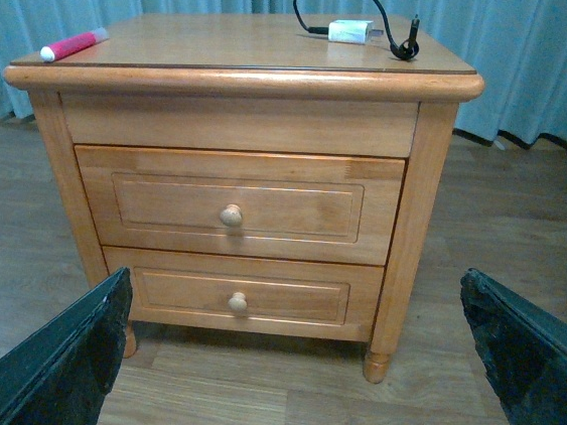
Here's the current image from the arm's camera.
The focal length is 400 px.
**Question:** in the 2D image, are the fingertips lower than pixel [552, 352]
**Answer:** No.

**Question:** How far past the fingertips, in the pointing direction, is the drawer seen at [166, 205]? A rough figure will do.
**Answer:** ~14 in.

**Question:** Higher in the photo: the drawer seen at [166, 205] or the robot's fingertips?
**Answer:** The drawer seen at [166, 205].

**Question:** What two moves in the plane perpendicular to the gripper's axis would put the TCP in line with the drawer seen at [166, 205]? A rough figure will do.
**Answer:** 5 in left; 8 in down.

